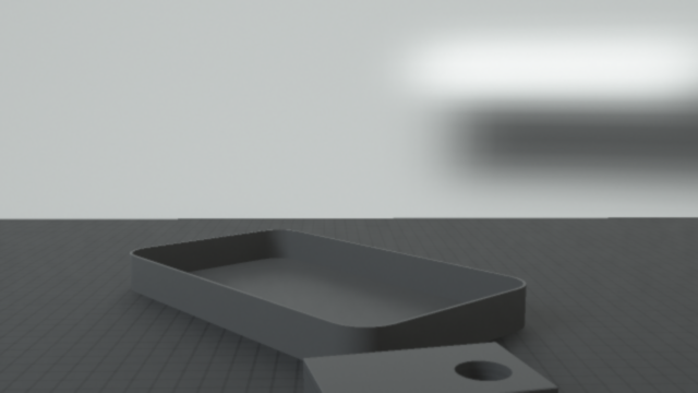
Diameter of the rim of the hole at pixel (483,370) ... 3.1 centimetres
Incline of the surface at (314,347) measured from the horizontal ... 90 degrees
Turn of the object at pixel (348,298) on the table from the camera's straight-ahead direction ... 42 degrees
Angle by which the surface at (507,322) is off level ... 90 degrees
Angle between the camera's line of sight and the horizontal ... 8 degrees
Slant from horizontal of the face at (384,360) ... 0 degrees
